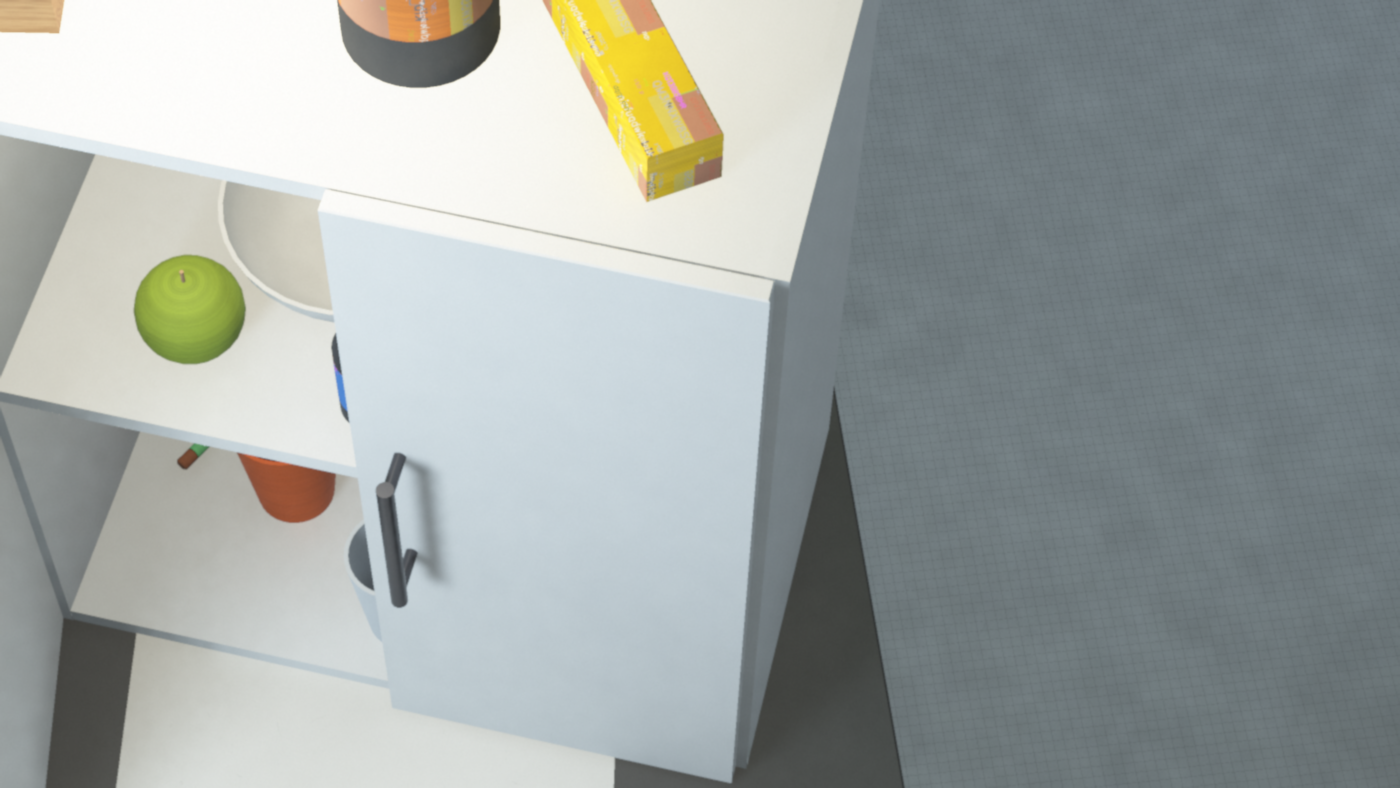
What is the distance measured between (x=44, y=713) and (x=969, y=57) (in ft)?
6.060

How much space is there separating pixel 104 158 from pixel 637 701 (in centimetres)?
50.1

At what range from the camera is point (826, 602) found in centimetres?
209.8

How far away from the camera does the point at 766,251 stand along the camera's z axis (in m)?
1.527

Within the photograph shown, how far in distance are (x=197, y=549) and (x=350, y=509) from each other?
11.3 centimetres

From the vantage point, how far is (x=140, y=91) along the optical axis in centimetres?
157.3

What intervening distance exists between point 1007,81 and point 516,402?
198.0 cm

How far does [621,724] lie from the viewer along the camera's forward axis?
197.9cm

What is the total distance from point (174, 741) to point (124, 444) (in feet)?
0.745

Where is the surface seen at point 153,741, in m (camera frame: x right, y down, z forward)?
(-0.379, 0.241, 2.027)

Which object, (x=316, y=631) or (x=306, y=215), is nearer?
(x=306, y=215)

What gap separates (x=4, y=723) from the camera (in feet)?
6.134

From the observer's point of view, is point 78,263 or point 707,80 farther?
point 78,263

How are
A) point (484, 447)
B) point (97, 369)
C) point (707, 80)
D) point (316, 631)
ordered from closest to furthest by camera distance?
1. point (707, 80)
2. point (484, 447)
3. point (97, 369)
4. point (316, 631)

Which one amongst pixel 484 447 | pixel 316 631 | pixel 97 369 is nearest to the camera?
pixel 484 447

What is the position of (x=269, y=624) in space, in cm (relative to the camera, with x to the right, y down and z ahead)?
(-30.4, 16.3, 206.3)

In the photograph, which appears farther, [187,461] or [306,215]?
[187,461]

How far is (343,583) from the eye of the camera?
208.2 cm

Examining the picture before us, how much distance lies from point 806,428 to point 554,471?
0.831 feet

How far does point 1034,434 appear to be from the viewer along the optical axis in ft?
10.740

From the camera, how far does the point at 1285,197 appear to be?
3.456 metres

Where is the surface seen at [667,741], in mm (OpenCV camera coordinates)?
(-22, 236, 1985)

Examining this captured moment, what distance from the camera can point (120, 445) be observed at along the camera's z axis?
210.3 cm
